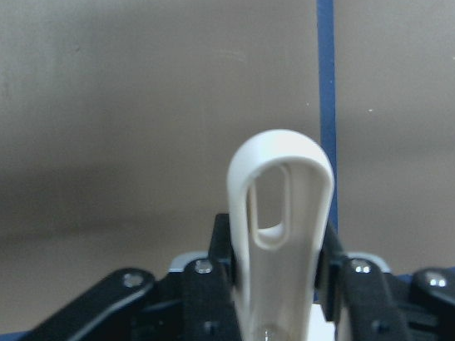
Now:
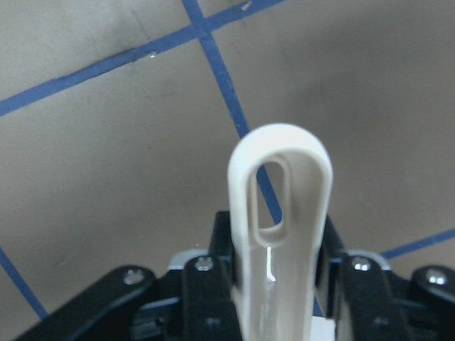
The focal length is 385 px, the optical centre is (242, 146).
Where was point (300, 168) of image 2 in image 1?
moved
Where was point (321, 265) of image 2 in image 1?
on the gripper
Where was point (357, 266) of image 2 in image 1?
on the gripper
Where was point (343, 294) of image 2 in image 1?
on the gripper
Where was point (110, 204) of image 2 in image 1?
out of view
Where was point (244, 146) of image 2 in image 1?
moved
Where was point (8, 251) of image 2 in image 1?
out of view
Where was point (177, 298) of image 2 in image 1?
on the gripper
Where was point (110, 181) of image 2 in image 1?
out of view
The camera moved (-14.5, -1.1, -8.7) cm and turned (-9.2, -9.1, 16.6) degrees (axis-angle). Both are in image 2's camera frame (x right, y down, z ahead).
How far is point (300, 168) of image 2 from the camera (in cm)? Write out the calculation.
Match in image 1: it moved, so can't triangulate
Estimated depth ≈ 13.2 cm
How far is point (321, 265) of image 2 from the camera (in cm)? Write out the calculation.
Match in image 1: it moves with the camera, so can't triangulate
Estimated depth ≈ 13.2 cm
